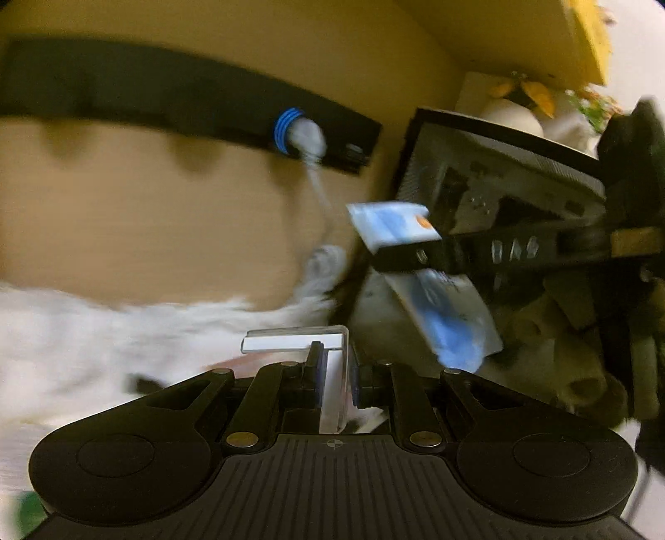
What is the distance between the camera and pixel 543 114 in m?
0.358

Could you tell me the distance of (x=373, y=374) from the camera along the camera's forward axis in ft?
0.338

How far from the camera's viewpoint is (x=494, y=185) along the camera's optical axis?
30.7 cm

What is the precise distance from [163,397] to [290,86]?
349mm

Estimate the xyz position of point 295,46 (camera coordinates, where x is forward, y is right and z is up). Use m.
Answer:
(0.293, -0.046, 0.272)

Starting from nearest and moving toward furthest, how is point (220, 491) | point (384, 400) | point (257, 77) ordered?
point (220, 491), point (384, 400), point (257, 77)

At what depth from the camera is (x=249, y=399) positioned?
0.253 ft

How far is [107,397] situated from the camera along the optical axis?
26.4 cm

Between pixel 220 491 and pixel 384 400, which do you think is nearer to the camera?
pixel 220 491

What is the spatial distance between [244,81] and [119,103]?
134 millimetres

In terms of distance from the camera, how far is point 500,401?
0.076m

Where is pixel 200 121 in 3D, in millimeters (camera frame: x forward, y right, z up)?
(265, -135, 156)

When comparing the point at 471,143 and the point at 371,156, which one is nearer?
the point at 471,143

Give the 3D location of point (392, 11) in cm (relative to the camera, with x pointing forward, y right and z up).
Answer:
(33.7, 8.7, 40.1)

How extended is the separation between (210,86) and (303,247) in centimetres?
26.6

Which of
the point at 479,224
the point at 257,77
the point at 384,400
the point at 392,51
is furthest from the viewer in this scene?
the point at 392,51

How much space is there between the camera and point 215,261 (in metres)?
0.377

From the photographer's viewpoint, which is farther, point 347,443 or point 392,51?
point 392,51

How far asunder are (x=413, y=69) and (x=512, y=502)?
54.6 centimetres

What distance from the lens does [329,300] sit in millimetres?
489

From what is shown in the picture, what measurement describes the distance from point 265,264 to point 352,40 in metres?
0.340

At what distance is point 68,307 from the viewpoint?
238mm

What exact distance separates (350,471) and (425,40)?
0.583 m
